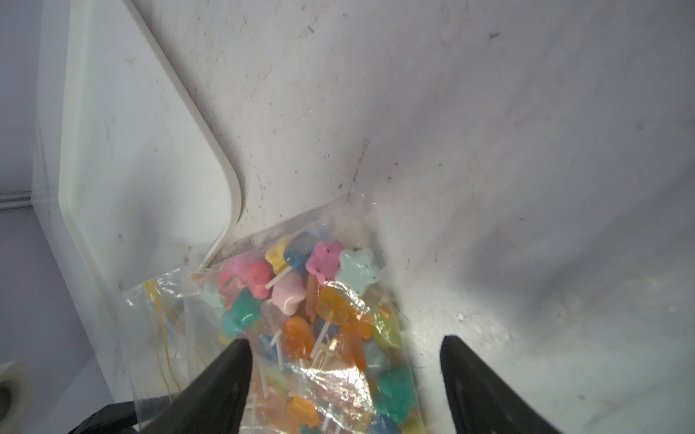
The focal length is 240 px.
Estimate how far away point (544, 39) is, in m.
0.09
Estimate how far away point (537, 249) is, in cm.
9.9
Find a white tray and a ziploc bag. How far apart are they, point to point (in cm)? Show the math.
White tray: at (150, 193), depth ~ 25.0 cm
Ziploc bag: at (298, 296), depth ~ 14.4 cm
Gap in the image plane ~ 18.3 cm
Depth gap = 25.0 - 14.4 = 10.6 cm
Total distance = sqrt(gap in the image plane**2 + depth gap**2) = sqrt(18.3**2 + 10.6**2) = 21.1 cm
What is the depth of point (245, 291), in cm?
16.5
